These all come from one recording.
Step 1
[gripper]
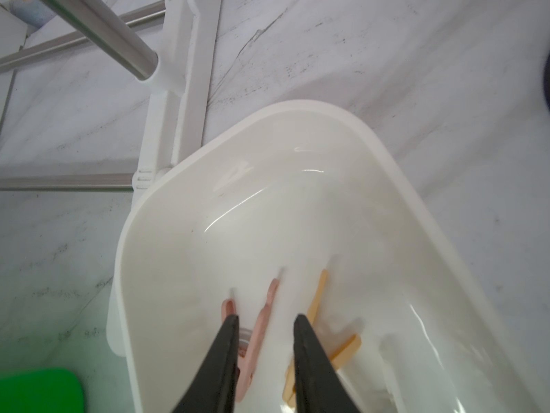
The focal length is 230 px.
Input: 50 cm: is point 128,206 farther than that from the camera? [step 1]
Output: No
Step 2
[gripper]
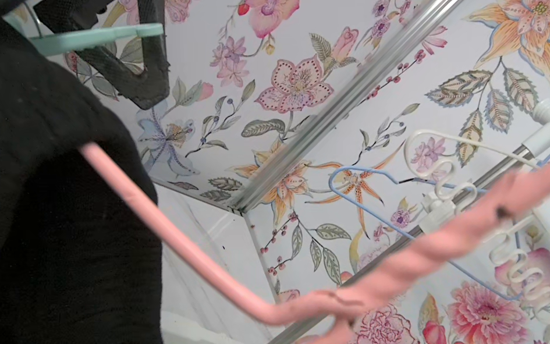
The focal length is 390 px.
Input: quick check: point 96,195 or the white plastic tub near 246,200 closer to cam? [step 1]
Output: That would be the white plastic tub near 246,200.
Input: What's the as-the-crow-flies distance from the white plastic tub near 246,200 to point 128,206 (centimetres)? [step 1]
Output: Somewhere around 13.3 cm.
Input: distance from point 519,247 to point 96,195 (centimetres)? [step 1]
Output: About 34.5 cm apart.
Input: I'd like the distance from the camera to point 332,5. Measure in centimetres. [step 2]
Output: 75.8 cm from the camera.
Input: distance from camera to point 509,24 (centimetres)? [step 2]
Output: 73.9 cm or so.
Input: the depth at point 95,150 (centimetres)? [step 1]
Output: It's about 25.6 cm away.
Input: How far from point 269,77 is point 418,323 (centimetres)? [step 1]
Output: Just about 19.6 cm.
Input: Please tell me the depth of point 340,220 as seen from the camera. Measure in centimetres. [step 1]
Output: Roughly 15.7 cm.
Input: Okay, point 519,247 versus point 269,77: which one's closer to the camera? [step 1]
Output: Should be point 519,247.
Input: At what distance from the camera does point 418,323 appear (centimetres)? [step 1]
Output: Estimated at 13.7 cm.
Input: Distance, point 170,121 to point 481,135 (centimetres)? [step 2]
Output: I'd say 59.5 cm.
